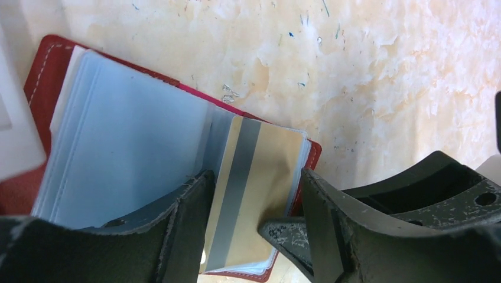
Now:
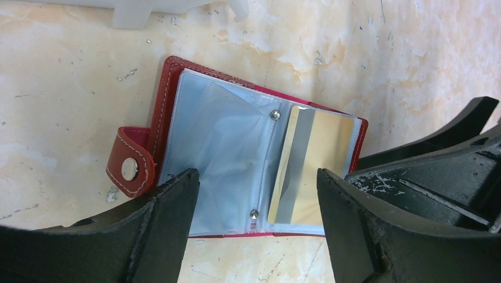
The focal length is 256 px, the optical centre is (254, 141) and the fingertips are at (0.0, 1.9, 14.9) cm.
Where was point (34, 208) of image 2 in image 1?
out of view
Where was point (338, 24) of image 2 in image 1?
[251, 40]
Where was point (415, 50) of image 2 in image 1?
[380, 39]
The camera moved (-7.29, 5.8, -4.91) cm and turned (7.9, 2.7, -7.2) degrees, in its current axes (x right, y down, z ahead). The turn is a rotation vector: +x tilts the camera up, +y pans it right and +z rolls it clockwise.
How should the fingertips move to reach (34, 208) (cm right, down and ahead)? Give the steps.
Match in image 1: out of view, so can't triangulate
Depth ≈ 11.9 cm
Right of the camera ≈ -10.4 cm
Down from the camera ≈ 3.2 cm
Offset = (right, down, depth) − fingertips = (-10.4, 3.2, 11.9) − (0.0, 1.9, 14.9) = (-10.4, 1.3, -3.0) cm
Would closing now pinch that exact spot? no
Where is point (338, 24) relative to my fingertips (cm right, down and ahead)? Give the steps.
Match in image 1: (251, 40)
Lens distortion: small
Without the rotation = (251, 40) rotated by (-7.9, -2.7, 7.2) degrees = (249, 78)
Disparity in x = 249 − 338 = -89 px
Pixels from centre = 249 − 254 = -5 px
Depth = (focal length × move right − pixels from centre × move ahead) ÷ disparity = (256 × (-7.29) − (-5) × (-4.91)) ÷ (-89) = (-1866.24 − 24.55) ÷ (-89) = -1890.79 ÷ (-89) = 21.2 cm
Right of the camera = (x − centre x) × depth ÷ focal length = (338 − 254) × 21.2 ÷ 256 = 7.0 cm
Down from the camera = (y − centre y) × depth ÷ focal length = (24 − 141) × 21.2 ÷ 256 = -9.7 cm
Offset = (right, down, depth) − fingertips = (7.0, -9.7, 21.2) − (0.0, 1.9, 14.9) = (7.0, -11.6, 6.3) cm
Would closing now pinch that exact spot? no
